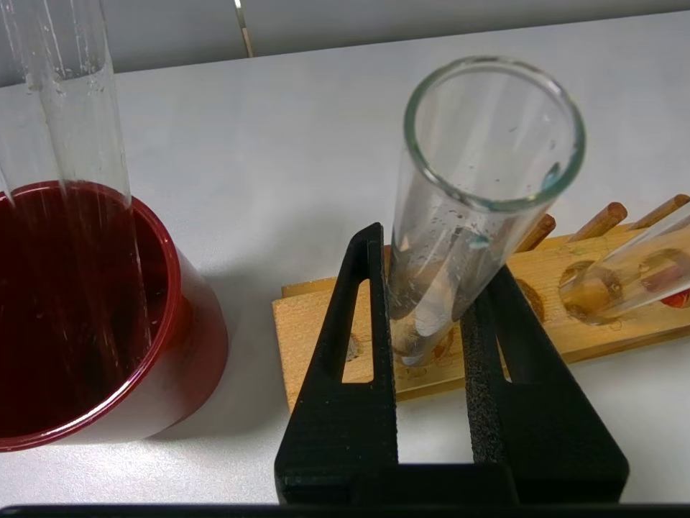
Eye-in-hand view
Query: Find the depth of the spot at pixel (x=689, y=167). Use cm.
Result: about 25.8 cm
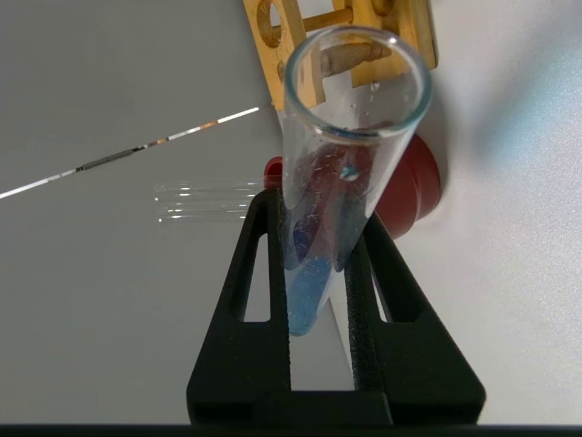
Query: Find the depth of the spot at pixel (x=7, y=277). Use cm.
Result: about 33.1 cm
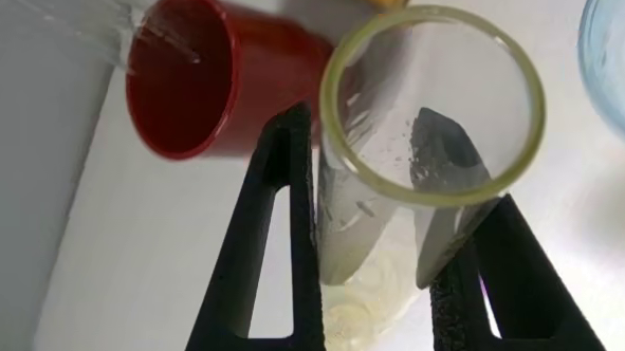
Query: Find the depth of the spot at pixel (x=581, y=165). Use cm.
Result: about 29.5 cm
